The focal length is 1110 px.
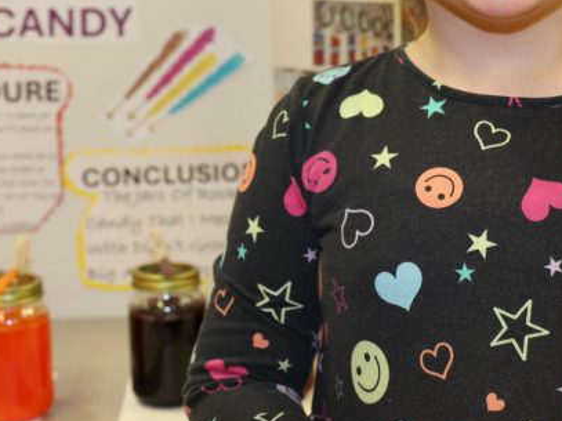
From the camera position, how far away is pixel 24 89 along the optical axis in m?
1.75

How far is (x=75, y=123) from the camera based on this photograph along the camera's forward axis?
5.80 feet

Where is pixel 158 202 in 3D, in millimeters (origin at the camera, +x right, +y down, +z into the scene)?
(-199, -14, 1796)

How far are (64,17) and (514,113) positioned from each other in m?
1.02

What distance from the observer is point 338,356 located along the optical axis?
0.93 meters

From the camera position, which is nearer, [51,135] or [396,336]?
[396,336]

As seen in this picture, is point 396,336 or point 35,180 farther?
point 35,180

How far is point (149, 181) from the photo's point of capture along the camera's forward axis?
179cm

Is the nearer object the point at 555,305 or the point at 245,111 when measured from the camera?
the point at 555,305

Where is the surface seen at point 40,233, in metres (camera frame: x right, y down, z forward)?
(-0.39, 0.04, 1.80)

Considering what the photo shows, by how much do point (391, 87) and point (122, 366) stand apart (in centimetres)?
83

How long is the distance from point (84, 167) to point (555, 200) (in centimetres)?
106

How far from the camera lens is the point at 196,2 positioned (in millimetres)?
1744

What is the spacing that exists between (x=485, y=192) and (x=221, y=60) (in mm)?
945

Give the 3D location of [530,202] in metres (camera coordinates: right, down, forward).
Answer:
(0.19, -0.01, 0.87)

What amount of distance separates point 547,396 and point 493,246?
0.39 feet

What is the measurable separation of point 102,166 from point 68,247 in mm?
146

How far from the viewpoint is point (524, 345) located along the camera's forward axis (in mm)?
865

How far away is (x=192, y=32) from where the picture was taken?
1748 millimetres

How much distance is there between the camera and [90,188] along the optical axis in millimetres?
1791

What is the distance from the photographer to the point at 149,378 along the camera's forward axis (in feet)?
4.80
